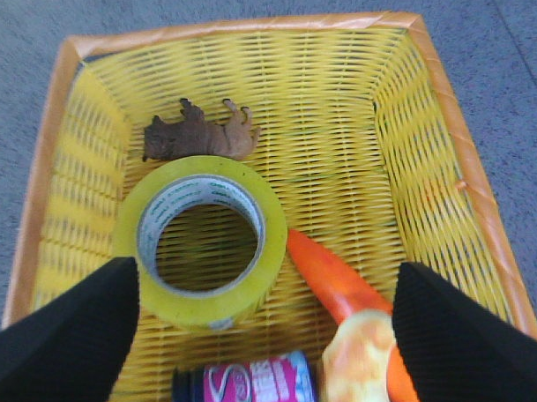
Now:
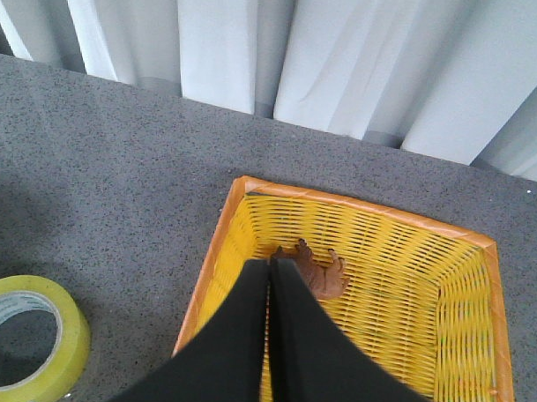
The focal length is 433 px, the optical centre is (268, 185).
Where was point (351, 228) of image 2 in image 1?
[243, 64]
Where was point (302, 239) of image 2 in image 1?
[184, 98]
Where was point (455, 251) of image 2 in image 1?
[376, 46]
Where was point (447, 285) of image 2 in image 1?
[380, 93]
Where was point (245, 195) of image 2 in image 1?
[83, 62]
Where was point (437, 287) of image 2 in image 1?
[371, 101]
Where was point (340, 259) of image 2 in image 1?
[243, 109]
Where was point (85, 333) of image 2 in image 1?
out of view
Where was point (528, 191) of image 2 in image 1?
out of view
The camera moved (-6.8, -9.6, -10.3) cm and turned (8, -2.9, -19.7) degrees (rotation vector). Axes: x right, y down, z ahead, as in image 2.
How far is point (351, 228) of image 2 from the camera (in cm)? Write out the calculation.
Match in image 1: (243, 64)
Lens distortion: small
With the camera's turn undone = (243, 64) rotated by (-8, 2.9, 19.7) degrees = (296, 128)
Parallax in y = 128 − 228 = -100 px
Pixels from centre = 128 − 185 = -57 px
Depth = (focal length × move down − pixels from centre × move ahead) ÷ parallax = (433 × (-9.6) − (-57) × (-10.3)) ÷ (-100) = (-4156.8 − 587.1) ÷ (-100) = -4743.9 ÷ (-100) = 47.4 cm
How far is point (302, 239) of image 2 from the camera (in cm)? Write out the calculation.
Match in image 1: (184, 98)
Lens distortion: small
With the camera's turn undone = (184, 98) rotated by (-8, 2.9, 19.7) degrees = (231, 140)
Parallax in y = 140 − 239 = -99 px
Pixels from centre = 140 − 185 = -45 px
Depth = (focal length × move down − pixels from centre × move ahead) ÷ parallax = (433 × (-9.6) − (-45) × (-10.3)) ÷ (-99) = (-4156.8 − 463.5) ÷ (-99) = -4620.3 ÷ (-99) = 46.7 cm
